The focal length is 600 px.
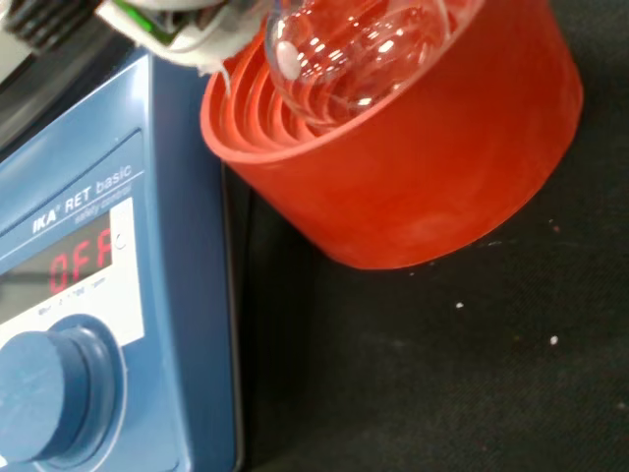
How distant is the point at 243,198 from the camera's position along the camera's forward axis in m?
0.216

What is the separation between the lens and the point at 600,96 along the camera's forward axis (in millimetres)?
155

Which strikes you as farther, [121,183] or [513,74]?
[121,183]

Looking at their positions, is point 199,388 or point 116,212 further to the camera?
point 116,212

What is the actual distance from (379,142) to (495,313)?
1.86 inches

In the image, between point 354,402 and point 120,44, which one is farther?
point 120,44

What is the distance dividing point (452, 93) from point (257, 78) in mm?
78

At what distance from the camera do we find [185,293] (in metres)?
0.148

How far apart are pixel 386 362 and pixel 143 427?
5.8 cm

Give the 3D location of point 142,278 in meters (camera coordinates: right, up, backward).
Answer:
(-0.043, -0.010, -0.148)

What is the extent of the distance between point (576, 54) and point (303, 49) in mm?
77

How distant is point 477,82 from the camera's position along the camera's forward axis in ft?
0.416

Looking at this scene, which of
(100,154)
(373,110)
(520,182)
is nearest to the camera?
(373,110)

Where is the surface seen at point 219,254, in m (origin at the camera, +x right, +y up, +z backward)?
(-0.027, -0.005, -0.164)

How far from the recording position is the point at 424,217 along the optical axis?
5.71 inches

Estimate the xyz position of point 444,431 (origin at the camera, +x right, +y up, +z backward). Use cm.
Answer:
(2.7, -4.1, -12.8)

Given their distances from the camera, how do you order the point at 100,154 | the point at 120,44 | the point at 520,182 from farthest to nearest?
the point at 120,44 → the point at 100,154 → the point at 520,182

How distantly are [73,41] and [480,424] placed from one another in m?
0.174

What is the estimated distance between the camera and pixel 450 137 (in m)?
0.131

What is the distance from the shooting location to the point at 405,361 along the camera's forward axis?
143 millimetres

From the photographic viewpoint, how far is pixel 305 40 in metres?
0.154

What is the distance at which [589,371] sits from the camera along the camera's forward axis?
0.388 feet

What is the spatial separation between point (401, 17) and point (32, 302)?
0.417 ft
